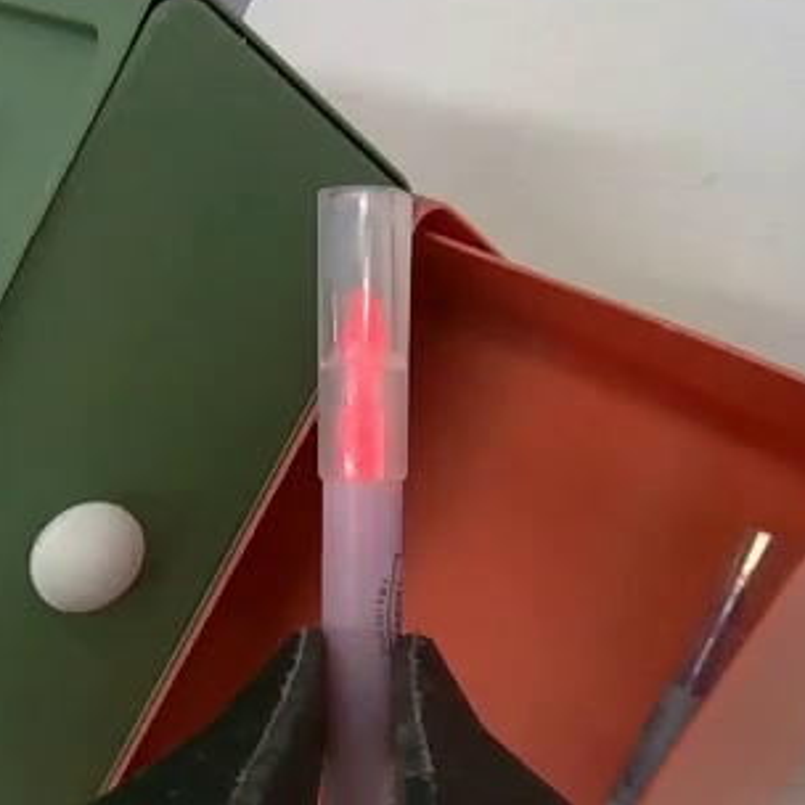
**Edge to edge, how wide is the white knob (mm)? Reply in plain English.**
About 22 mm, judging by the image.

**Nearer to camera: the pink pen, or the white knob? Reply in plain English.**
It's the pink pen.

